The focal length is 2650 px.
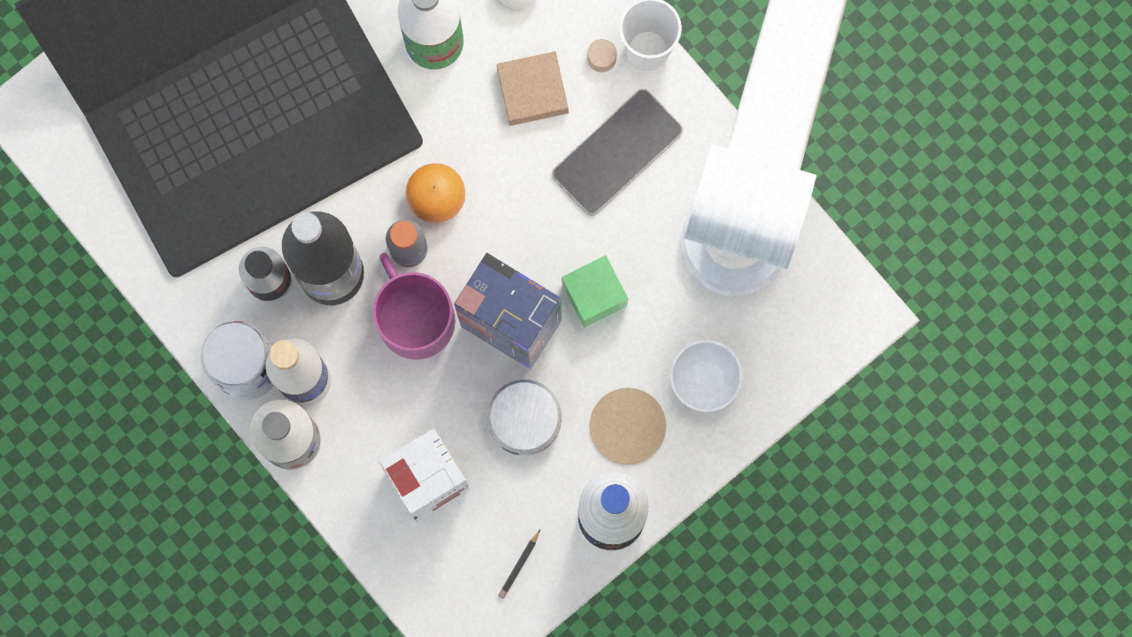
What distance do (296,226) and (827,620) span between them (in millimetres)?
1355

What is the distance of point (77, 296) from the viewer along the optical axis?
391.0 cm

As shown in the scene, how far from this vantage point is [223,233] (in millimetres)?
3075

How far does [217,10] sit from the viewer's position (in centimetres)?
306.6

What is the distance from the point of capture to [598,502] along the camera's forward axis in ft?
9.207

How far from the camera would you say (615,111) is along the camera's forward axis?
10.169ft

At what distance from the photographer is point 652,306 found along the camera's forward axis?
3074 millimetres

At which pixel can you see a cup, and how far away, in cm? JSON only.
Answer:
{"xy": [649, 33], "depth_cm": 311.7}

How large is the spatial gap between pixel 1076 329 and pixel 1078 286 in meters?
0.065

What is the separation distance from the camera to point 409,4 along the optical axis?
2.939 m

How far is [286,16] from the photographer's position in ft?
10.213

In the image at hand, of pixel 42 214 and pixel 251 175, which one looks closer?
pixel 251 175

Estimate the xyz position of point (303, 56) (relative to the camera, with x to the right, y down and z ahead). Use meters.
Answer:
(-0.307, -0.307, 3.105)

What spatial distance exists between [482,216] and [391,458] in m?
0.333

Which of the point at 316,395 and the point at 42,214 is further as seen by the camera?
the point at 42,214

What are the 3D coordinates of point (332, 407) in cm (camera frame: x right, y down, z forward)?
(-27.0, 10.2, 305.7)

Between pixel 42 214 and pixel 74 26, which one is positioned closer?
pixel 74 26

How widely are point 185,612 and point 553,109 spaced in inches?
45.19
